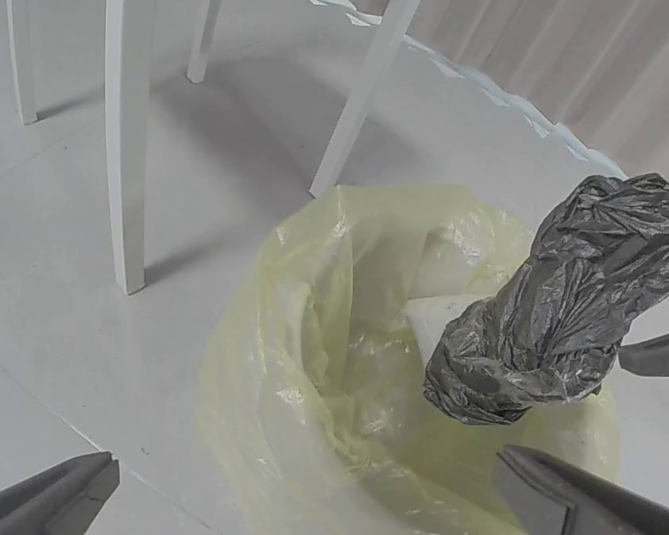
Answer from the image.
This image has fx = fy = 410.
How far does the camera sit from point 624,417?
62.7 centimeters
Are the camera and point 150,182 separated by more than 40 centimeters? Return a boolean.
True
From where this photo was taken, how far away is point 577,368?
19.9 centimeters
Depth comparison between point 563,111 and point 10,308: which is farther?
Point 563,111
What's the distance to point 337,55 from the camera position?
106.4 centimeters
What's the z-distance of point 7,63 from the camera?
59.6 centimeters
